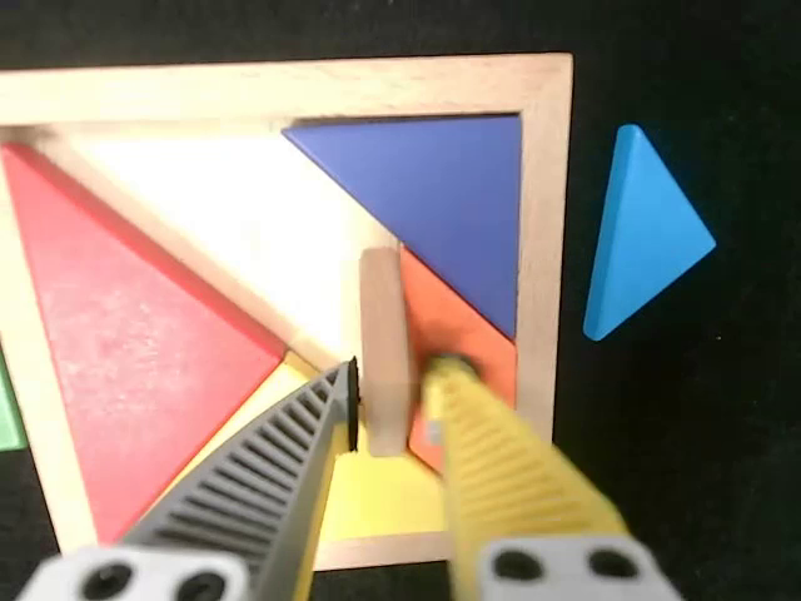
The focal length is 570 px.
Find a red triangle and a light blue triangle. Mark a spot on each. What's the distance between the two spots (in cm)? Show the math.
Red triangle: at (119, 339), depth: about 11.9 cm
Light blue triangle: at (638, 232), depth: about 11.7 cm
Offset in the image plane: about 10.9 cm
Depth offset = 11.9 - 11.7 = 0.2 cm
Straight-line distance = sqrt(offset in the image plane^2 + depth offset^2) = sqrt(10.9^2 + 0.2^2) = 10.9 cm
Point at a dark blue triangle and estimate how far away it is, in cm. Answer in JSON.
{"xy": [432, 187], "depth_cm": 11.3}
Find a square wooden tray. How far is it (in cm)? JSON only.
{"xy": [547, 187], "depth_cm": 11.3}
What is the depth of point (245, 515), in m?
0.083
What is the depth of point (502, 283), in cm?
11.9
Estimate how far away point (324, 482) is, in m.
0.100
